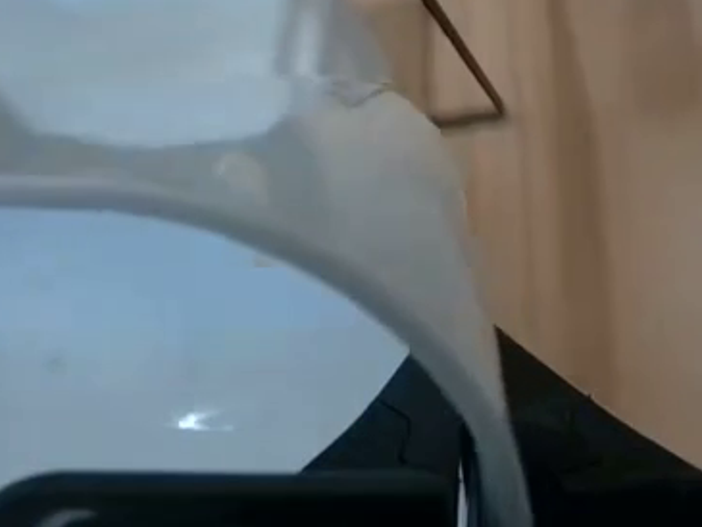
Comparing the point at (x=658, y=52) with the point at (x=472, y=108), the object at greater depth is the point at (x=472, y=108).
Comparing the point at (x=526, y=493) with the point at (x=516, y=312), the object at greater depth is the point at (x=516, y=312).
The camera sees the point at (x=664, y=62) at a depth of 37.9 centimeters.
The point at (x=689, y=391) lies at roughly 33.6 centimeters from the camera.
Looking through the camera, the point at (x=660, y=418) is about 34.1 centimeters away.
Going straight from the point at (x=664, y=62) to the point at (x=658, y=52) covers 0.8 centimeters.
